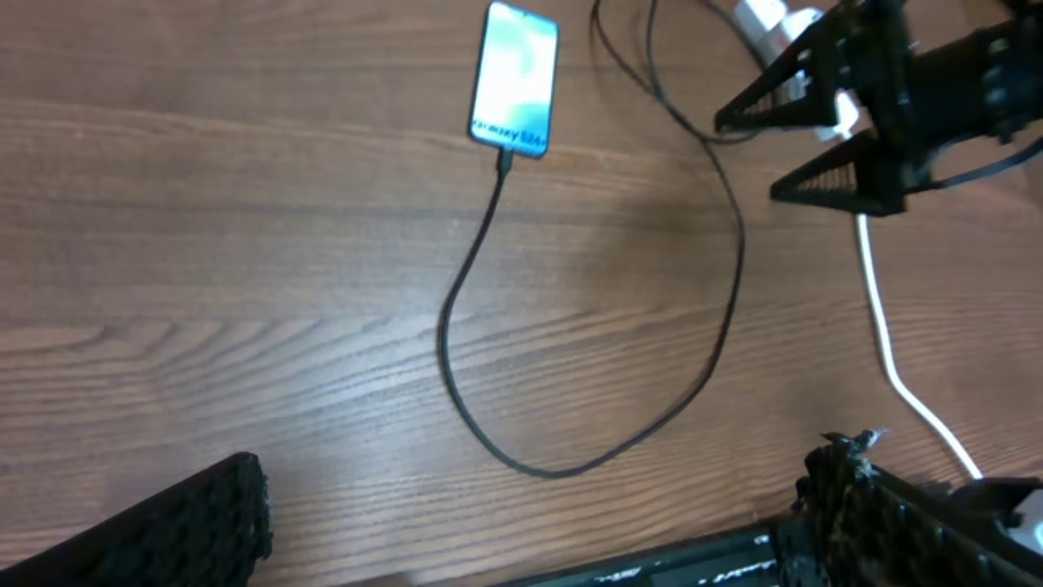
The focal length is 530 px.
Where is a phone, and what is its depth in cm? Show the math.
Position in the image: (519, 43)
Edge pixels: (477, 73), (553, 85)
Span in pixels = √((553 - 477)² + (85 - 73)²) = 77 px
Physical span ≈ 7.5 cm
Depth = focal length × physical span / span in pixels = 530 × 7.5 / 77 = 51.6 cm
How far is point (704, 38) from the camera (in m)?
0.627
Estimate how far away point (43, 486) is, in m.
0.312
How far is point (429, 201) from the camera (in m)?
0.446
